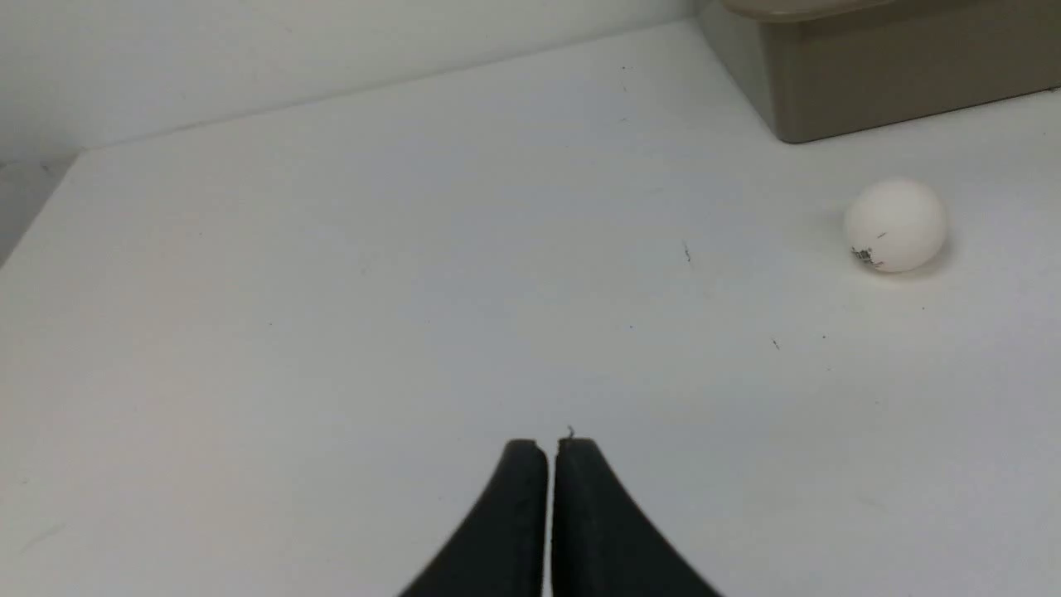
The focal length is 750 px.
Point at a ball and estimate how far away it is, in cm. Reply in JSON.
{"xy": [896, 226], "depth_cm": 31.2}
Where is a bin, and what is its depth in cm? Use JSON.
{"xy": [896, 74], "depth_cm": 36.8}
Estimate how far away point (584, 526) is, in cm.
8.8
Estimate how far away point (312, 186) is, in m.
0.459
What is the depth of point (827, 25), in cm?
33.6
